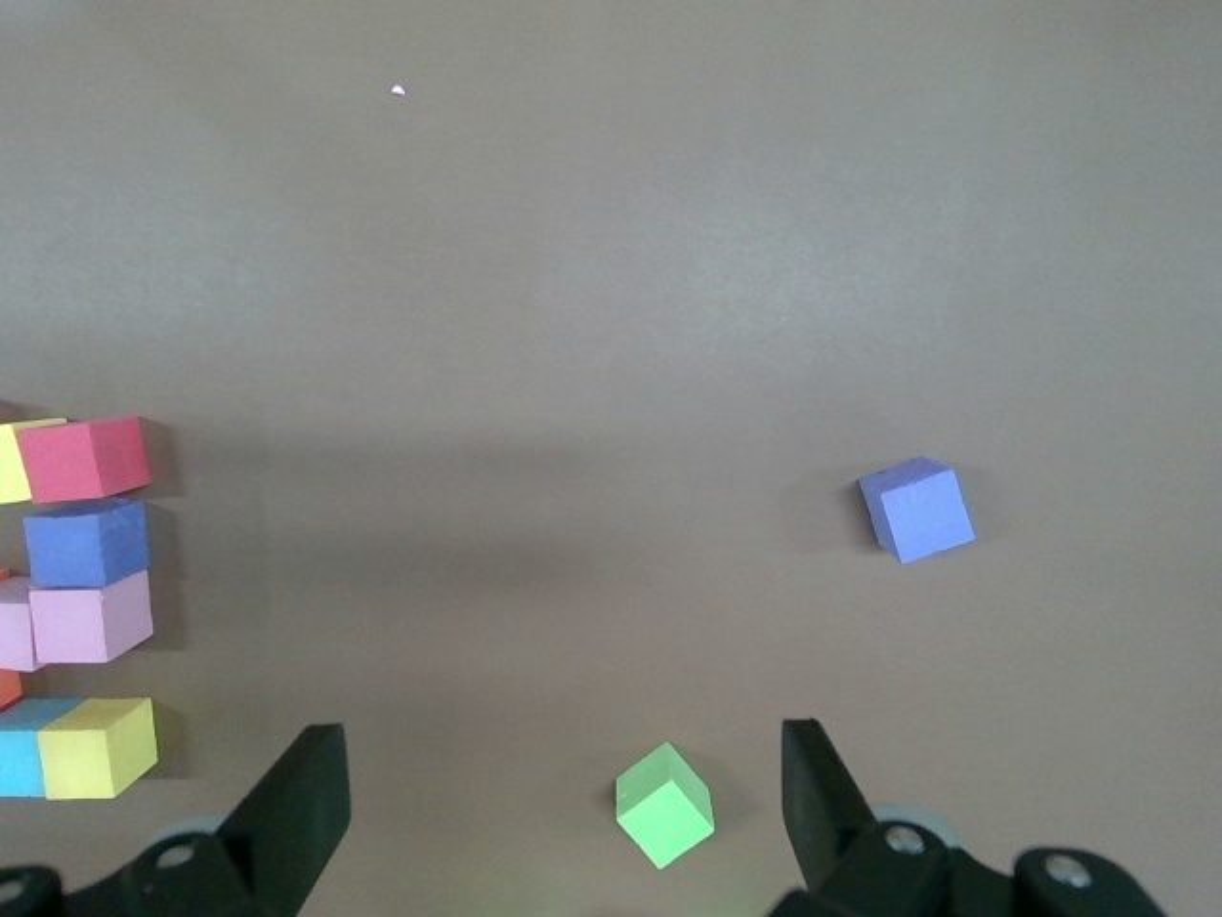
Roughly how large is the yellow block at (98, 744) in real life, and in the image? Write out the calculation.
Actual size ≈ 8.2 cm
Edges: (98, 700), (98, 797)
Apparent size = 797 - 700 = 97 px
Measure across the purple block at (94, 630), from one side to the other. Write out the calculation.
Actual size ≈ 6.2 cm
Edges: (88, 590), (99, 661)
Apparent size = √((99 - 88)² + (661 - 590)²) = 72 px
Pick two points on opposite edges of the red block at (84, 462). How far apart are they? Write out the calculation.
Actual size ≈ 6.1 cm
Edges: (79, 422), (89, 498)
Apparent size = √((89 - 79)² + (498 - 422)²) = 77 px
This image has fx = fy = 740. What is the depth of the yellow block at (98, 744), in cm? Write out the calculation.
Depth = focal length · actual size / apparent size = 740 · 8.2 / 97 = 62.6 cm
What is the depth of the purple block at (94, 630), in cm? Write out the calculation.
Depth = focal length · actual size / apparent size = 740 · 6.2 / 72 = 63.7 cm
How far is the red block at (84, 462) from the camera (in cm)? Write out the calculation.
Depth = focal length · actual size / apparent size = 740 · 6.1 / 77 = 58.6 cm
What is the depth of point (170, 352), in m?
0.624
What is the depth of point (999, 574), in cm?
62.4
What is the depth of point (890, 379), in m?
0.601
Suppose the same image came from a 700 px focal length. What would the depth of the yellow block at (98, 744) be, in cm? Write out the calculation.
Depth = focal length · actual size / apparent size = 700 · 8.2 / 97 = 59.2 cm
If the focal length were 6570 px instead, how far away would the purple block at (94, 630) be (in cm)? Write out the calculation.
Depth = focal length · actual size / apparent size = 6570 · 6.2 / 72 = 565.8 cm
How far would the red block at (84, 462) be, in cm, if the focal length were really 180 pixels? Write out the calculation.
Depth = focal length · actual size / apparent size = 180 · 6.1 / 77 = 14.3 cm
